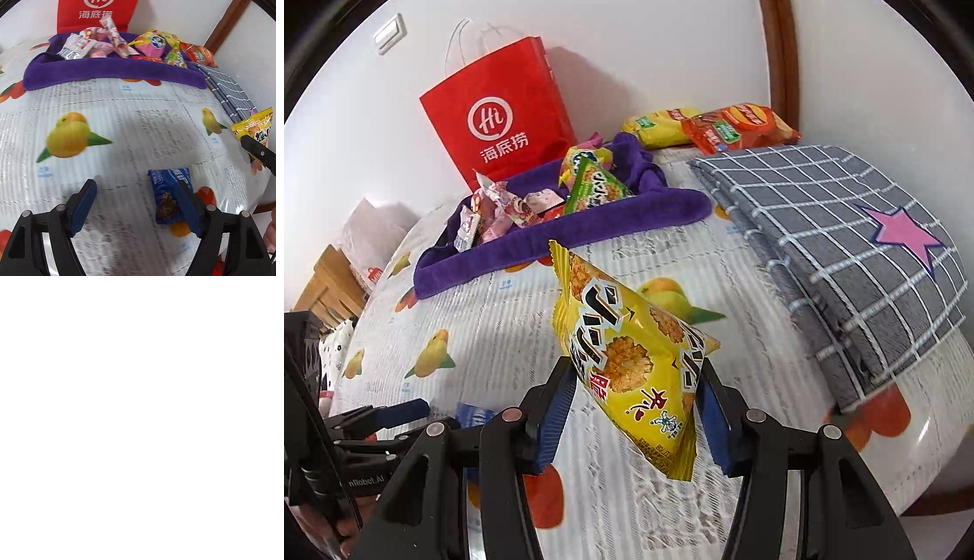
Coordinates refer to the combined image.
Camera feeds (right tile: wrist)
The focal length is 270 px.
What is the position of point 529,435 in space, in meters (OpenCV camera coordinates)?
(-0.030, 0.046, 0.067)

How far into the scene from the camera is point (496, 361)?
20.5cm

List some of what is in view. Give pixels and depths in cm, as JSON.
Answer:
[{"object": "purple cloth tray", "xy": [564, 232], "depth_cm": 27.3}, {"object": "yellow snack bag", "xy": [630, 345], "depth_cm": 8.9}, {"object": "folded grey checked cloth", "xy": [848, 240], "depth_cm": 17.1}, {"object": "red paper bag", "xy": [497, 119], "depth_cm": 36.4}]

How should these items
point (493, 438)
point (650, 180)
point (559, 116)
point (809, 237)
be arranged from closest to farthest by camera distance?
point (493, 438)
point (809, 237)
point (650, 180)
point (559, 116)

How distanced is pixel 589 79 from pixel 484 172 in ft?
0.92

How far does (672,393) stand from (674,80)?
0.59 m

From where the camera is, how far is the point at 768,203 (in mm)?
221

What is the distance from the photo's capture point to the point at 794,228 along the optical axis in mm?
193

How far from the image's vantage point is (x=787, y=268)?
0.18 meters

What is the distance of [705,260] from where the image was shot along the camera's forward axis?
0.761 feet

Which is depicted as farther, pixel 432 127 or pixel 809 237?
pixel 432 127

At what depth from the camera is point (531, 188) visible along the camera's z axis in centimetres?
41.8

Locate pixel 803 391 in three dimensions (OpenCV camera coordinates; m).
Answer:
(0.112, 0.070, 0.135)

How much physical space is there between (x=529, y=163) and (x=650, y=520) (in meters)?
0.53

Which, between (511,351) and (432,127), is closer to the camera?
(511,351)

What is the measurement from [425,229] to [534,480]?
60.7 centimetres

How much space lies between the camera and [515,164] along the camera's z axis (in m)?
0.44

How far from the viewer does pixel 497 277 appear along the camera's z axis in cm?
28.4
